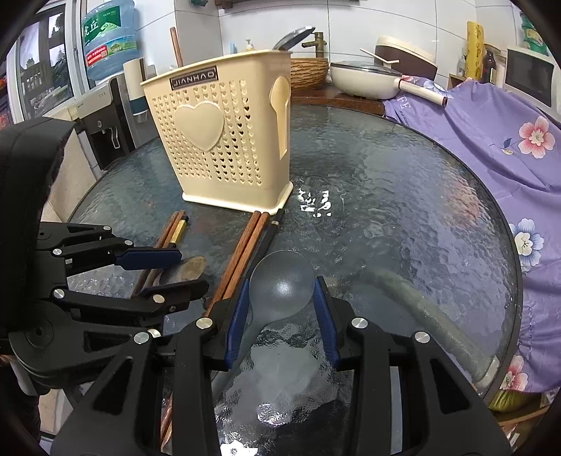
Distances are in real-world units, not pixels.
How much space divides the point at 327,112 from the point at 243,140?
1.385 ft

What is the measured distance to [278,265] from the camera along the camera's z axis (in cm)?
11.8

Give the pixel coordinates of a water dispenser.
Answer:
(105, 116)

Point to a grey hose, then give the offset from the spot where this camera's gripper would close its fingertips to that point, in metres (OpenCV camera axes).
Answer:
(438, 316), offset (0.127, 0.036, -0.001)

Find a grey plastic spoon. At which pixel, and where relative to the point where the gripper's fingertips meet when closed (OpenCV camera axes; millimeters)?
(282, 282), offset (0, -6, -15)

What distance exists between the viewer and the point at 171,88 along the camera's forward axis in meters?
0.145

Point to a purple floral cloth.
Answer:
[491, 147]

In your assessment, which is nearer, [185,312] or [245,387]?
[245,387]

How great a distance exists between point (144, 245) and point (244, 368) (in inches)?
6.73

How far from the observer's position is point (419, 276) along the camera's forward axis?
15.8cm

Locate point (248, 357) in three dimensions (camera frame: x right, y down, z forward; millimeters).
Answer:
(-21, 89, 126)

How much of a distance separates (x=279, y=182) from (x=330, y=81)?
888mm

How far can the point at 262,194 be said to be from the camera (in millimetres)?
208

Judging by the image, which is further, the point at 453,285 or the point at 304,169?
the point at 304,169

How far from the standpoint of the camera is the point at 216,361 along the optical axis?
62mm

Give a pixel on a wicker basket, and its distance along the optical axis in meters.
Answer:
(309, 72), 0.644 meters

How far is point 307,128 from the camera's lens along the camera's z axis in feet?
1.340

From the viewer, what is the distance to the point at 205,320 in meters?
0.078

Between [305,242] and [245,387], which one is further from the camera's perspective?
[305,242]

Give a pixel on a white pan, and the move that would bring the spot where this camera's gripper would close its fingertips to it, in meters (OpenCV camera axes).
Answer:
(365, 81), offset (0.284, -0.524, 0.435)

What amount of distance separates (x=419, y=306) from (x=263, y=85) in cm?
20.6

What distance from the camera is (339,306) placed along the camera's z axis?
0.293 ft

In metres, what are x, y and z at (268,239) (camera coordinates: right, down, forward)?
(-0.011, 0.011, 0.193)
